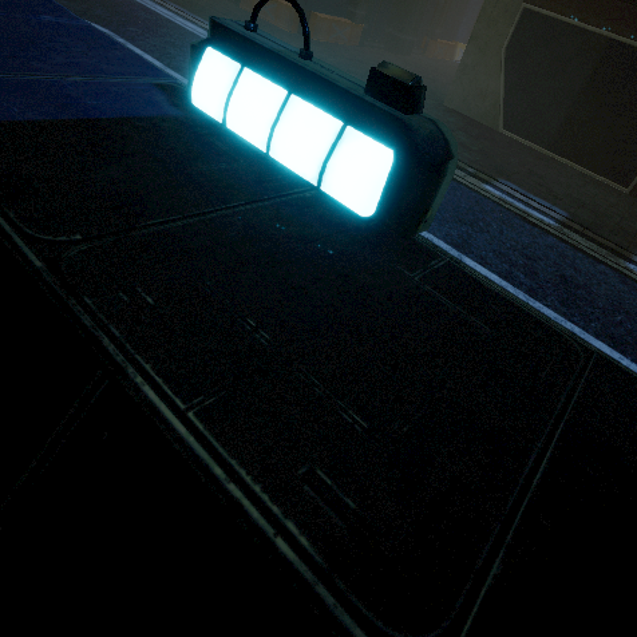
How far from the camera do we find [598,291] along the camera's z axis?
20.5 ft

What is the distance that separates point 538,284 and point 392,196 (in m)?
5.32

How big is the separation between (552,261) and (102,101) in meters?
6.71

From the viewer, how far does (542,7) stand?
35.3 feet

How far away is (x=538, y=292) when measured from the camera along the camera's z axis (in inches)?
226

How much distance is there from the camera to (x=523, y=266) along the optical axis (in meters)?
6.22

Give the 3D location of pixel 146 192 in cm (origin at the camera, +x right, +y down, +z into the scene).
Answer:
(-55, -42, 142)

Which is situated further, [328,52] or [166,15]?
[328,52]

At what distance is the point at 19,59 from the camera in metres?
1.97

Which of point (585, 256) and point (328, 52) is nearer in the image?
point (585, 256)

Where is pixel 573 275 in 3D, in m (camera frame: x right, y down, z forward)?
(4.05, -0.72, 6.45)

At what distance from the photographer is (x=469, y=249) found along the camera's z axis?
6.19 meters

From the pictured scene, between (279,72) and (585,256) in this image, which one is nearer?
(279,72)

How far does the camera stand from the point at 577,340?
139cm

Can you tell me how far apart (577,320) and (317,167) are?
521 centimetres

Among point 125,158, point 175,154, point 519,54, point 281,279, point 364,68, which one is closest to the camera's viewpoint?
point 281,279

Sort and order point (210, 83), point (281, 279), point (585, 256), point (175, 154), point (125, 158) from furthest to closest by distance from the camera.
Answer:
point (585, 256)
point (210, 83)
point (175, 154)
point (125, 158)
point (281, 279)

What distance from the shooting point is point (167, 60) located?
30.5ft

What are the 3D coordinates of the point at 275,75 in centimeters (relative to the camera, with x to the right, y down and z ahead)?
(-17, -96, 164)

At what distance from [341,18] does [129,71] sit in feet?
60.8

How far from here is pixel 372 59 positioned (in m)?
16.5

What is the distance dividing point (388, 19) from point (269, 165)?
21.9 meters

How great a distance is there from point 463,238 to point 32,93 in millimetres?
5787
